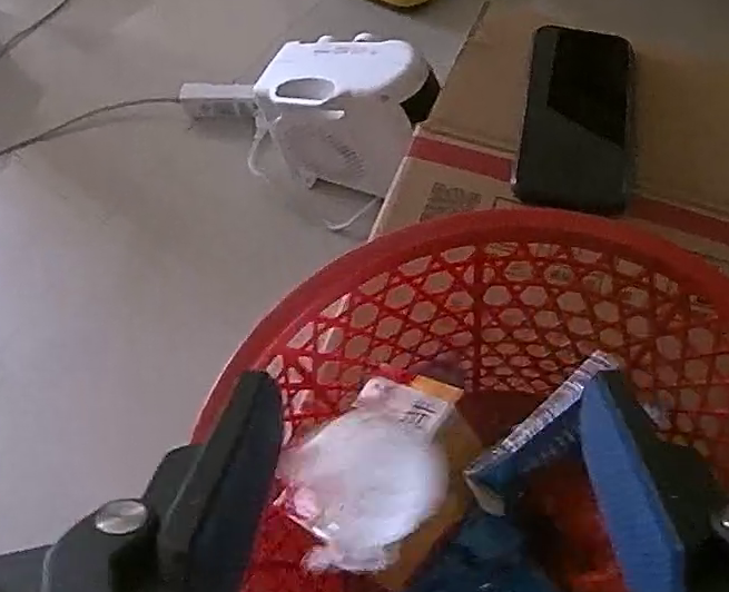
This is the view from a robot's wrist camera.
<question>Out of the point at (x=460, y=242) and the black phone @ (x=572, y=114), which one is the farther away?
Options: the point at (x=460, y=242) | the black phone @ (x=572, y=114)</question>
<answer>the black phone @ (x=572, y=114)</answer>
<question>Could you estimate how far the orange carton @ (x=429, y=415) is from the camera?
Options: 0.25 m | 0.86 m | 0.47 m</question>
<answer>0.25 m</answer>
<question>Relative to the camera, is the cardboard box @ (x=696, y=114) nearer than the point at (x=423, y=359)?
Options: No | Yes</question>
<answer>No</answer>
